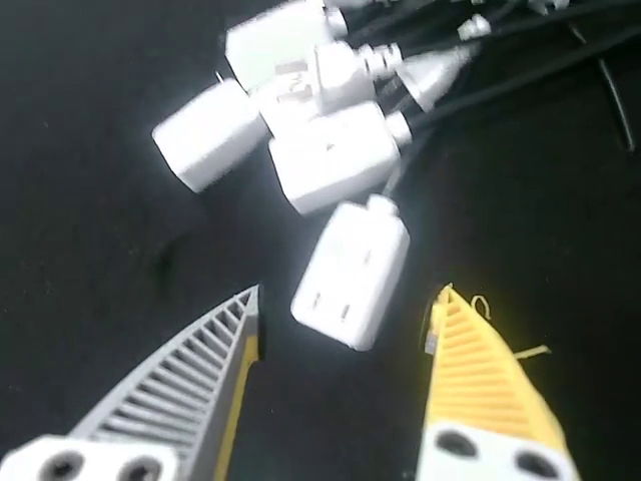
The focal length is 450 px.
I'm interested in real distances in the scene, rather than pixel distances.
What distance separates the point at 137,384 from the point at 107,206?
0.600ft

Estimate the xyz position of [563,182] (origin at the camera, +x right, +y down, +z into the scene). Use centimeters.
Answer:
(9.4, -1.9, 17.0)

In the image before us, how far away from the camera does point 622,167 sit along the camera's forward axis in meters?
0.164

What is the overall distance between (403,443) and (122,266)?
0.156m

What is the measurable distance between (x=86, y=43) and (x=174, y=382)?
291mm

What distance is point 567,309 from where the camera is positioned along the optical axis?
15.5 cm

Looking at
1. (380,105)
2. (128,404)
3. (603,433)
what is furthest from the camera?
(380,105)

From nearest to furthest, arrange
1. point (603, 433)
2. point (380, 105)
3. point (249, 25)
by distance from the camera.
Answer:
point (603, 433) < point (380, 105) < point (249, 25)

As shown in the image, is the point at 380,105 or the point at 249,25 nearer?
the point at 380,105

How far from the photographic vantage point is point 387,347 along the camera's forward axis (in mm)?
172

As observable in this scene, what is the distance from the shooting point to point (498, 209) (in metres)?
0.174

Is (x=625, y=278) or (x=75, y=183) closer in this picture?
(x=625, y=278)

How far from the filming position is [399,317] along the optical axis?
0.174 metres

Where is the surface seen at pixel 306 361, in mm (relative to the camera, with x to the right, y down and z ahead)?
(-1, 51, 181)

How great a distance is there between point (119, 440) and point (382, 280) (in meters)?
0.108

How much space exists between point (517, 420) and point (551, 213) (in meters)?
0.108

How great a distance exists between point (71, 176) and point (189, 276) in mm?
112

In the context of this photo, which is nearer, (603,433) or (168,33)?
(603,433)

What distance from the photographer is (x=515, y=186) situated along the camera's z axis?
0.574 feet

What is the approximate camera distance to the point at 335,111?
19.3 cm

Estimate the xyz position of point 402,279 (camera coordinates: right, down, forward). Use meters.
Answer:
(0.037, 0.018, 0.179)

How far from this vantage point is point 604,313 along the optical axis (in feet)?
0.496

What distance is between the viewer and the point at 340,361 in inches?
6.95
